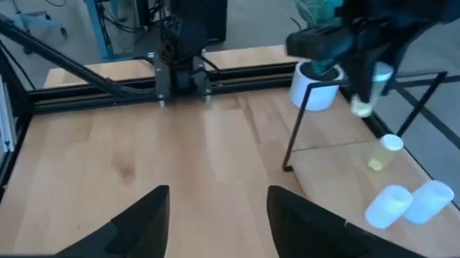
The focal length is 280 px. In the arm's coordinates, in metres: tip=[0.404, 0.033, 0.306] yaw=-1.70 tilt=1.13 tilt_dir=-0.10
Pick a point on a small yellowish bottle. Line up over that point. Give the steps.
Small yellowish bottle: pixel (391, 143)
Where the gripper would land: below the picture
Gap right in the picture ≈ 0.264 m
Gap up in the picture ≈ 0.229 m
Picture right, in the arm's axes = (cos(yaw), sin(yaw)) = (cos(-1.70), sin(-1.70)) = (-0.129, -0.992)
Picture up, in the arm's axes = (-sin(yaw), cos(yaw)) = (0.992, -0.129)
Move = gap right × picture right + gap up × picture up = 0.264 × (-0.129, -0.992) + 0.229 × (0.992, -0.129) = (0.193, -0.291) m
New position = tip + move = (0.404, 0.033) + (0.193, -0.291) = (0.597, -0.258) m
Length of the move = √(0.193² + (-0.291)²) = 0.349 m
Lined up to begin with (within 0.02 m)? 0.349 ≥ 0.02, so no
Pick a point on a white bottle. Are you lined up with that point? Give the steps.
White bottle: pixel (389, 205)
Where the gripper would land: below the picture
Gap right in the picture ≈ 0.223 m
Gap up in the picture ≈ 0.134 m
Picture right, in the arm's axes = (cos(yaw), sin(yaw)) = (cos(-1.70), sin(-1.70)) = (-0.129, -0.992)
Picture up, in the arm's axes = (-sin(yaw), cos(yaw)) = (0.992, -0.129)
Move = gap right × picture right + gap up × picture up = 0.223 × (-0.129, -0.992) + 0.134 × (0.992, -0.129) = (0.104, -0.239) m
New position = tip + move = (0.404, 0.033) + (0.104, -0.239) = (0.508, -0.206) m
Length of the move = √(0.104² + (-0.239)²) = 0.261 m
Lined up (within 0.02 m)? 0.261 ≥ 0.02, so no
